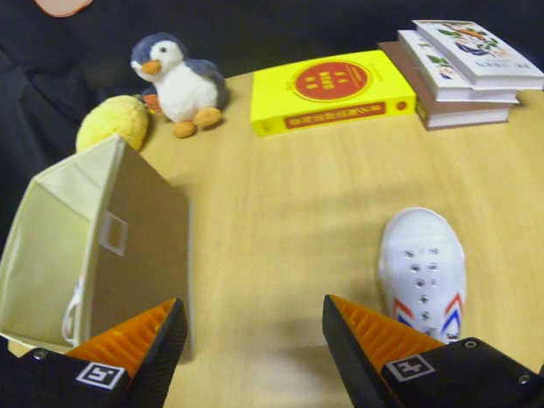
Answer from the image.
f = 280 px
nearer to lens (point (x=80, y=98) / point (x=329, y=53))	point (x=329, y=53)
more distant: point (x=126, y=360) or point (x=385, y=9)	point (x=385, y=9)
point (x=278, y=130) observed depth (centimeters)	47.5
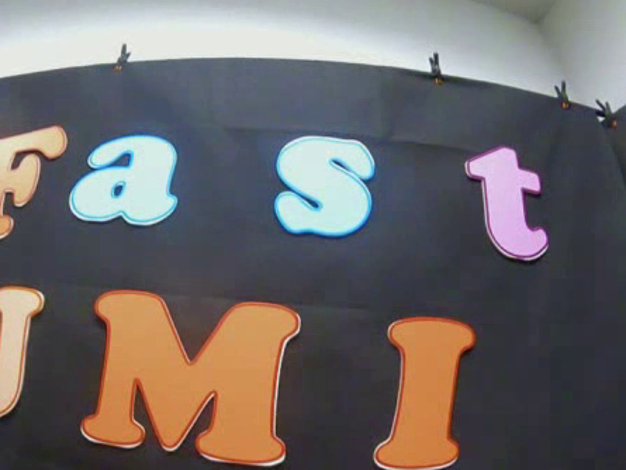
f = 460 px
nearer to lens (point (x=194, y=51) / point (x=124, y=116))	point (x=124, y=116)
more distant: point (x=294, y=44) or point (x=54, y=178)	point (x=294, y=44)
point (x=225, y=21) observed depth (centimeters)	151.6
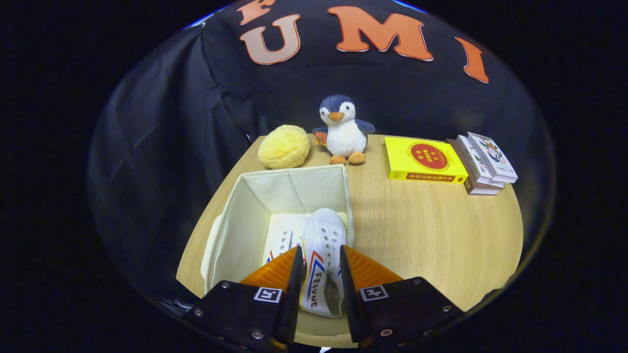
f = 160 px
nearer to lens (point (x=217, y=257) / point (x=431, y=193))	point (x=217, y=257)
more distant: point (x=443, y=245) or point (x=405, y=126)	point (x=405, y=126)
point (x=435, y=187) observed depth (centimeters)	39.9
